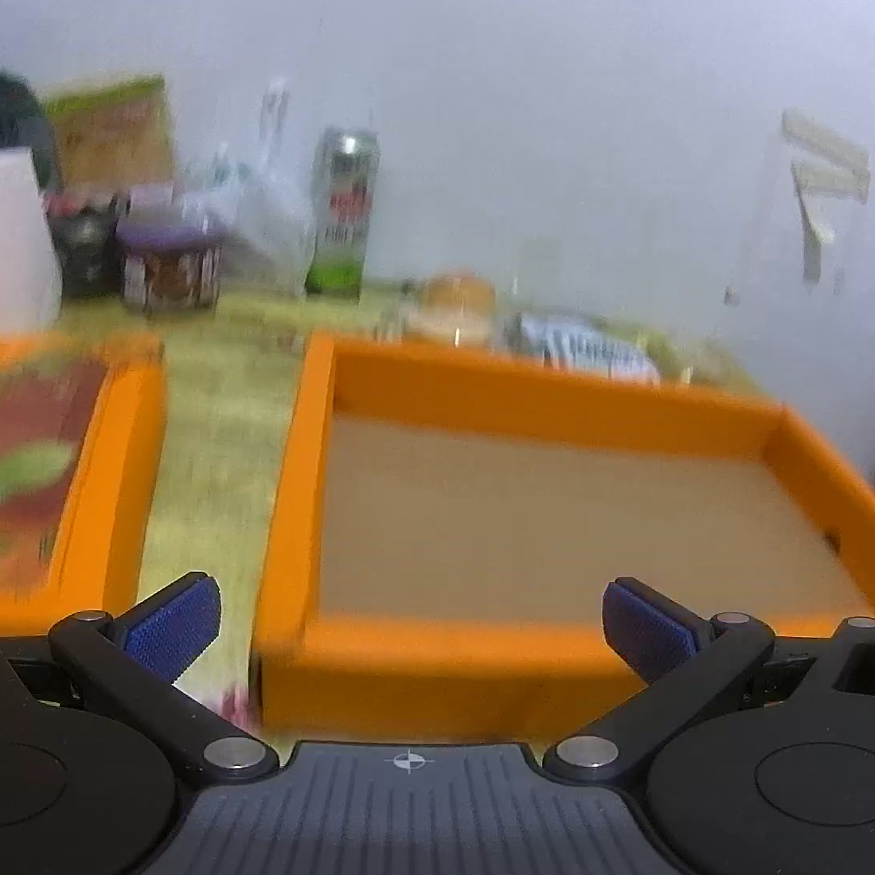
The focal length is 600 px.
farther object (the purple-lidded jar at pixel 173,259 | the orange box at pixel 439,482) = the purple-lidded jar
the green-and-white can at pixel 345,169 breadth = 5.4 centimetres
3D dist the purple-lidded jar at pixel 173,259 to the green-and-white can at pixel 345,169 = 18.3 centimetres
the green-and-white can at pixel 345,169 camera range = 52.2 centimetres
